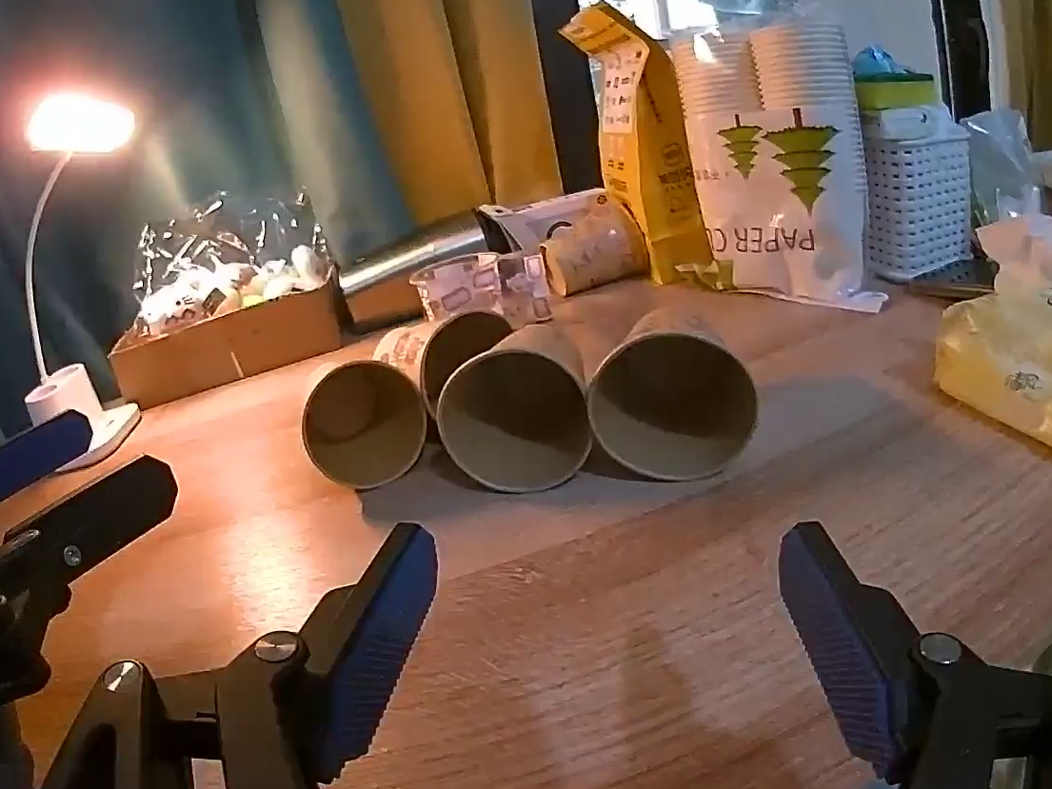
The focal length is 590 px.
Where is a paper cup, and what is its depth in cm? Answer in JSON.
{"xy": [671, 400], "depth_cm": 30.0}
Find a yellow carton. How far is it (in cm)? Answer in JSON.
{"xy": [645, 155], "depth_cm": 47.0}
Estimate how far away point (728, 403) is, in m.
0.270
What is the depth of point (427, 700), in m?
0.173
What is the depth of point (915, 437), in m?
0.256
